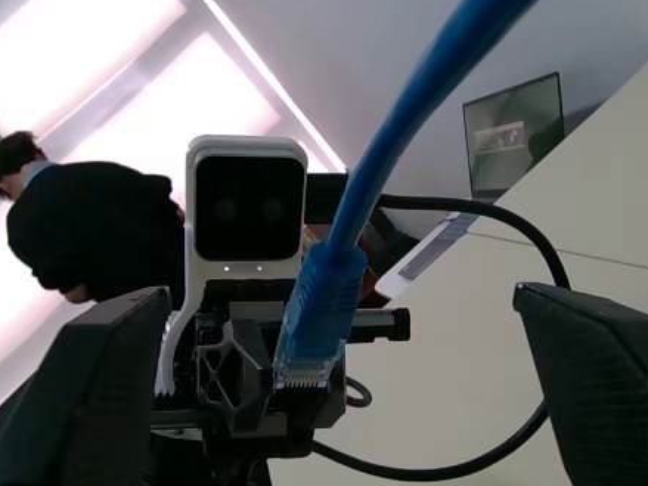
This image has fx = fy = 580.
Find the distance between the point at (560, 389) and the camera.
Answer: 91mm
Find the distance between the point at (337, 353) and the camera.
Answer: 112mm
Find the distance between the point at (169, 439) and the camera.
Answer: 255mm
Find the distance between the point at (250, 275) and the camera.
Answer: 215mm
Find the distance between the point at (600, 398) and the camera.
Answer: 79mm
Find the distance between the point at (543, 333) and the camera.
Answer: 97mm
